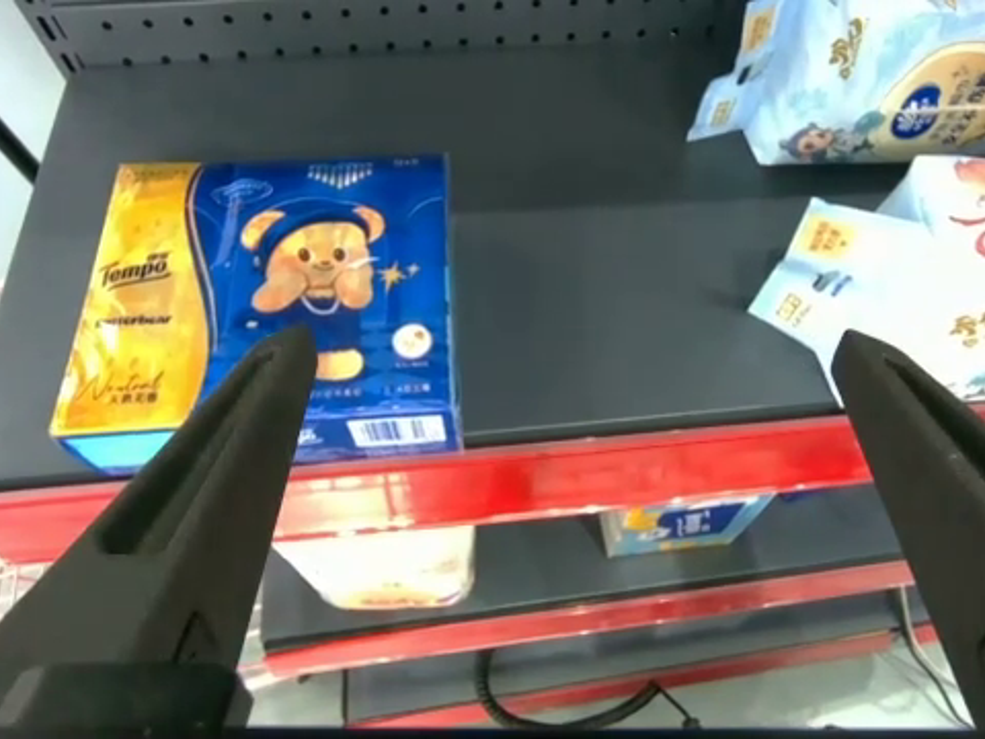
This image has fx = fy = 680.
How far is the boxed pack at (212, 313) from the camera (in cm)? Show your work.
True span ≈ 15.9 cm
Opposite edges: (81, 320), (448, 302)
Span in the image = √((448 - 81)² + (320 - 302)²) = 367 px
Depth = focal length · true span / span in the image = 680 · 15.9 / 367 = 29.5 cm
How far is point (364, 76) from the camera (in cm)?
46.1
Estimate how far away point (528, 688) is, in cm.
100.6
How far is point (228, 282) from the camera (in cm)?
30.1
